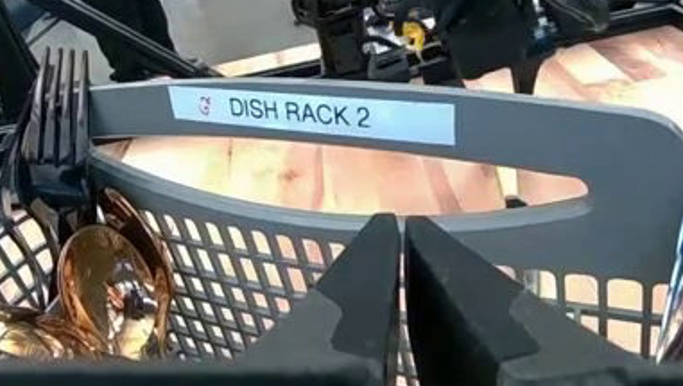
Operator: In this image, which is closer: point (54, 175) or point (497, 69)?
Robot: Point (54, 175), by the look of it.
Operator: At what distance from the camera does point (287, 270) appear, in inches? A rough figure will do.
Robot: Its depth is about 8 inches.
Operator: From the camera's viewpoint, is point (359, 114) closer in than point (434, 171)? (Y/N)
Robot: Y.
